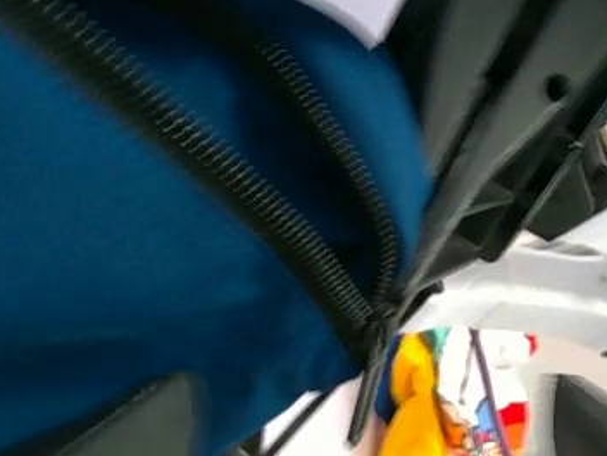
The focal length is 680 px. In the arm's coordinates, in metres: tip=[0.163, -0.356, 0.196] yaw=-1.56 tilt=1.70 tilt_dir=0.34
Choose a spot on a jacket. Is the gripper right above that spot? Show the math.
Jacket: pixel (28, 237)
Where the gripper would land: left of the picture
Offset right in the picture ≈ -0.060 m (measured in the arm's xy plane; from this camera angle, the point appears right of the landing spot)
Offset up in the picture ≈ -0.013 m
Picture right, in the arm's axes = (cos(yaw), sin(yaw)) = (cos(-1.56), sin(-1.56)) = (0.011, -1.000)
Picture up, in the arm's axes = (-sin(yaw), cos(yaw)) = (1.000, 0.011)
Move = offset right · picture right + offset up · picture up = -0.060 · (0.011, -1.000) + (-0.013) · (1.000, 0.011) = (-0.014, 0.060) m
New position = tip + move = (0.163, -0.356) + (-0.014, 0.060) = (0.149, -0.296) m
Distance to move = √((-0.014)² + 0.060²) = 0.062 m
Lined up (within 0.02 m)? 0.062 ≥ 0.02, so no
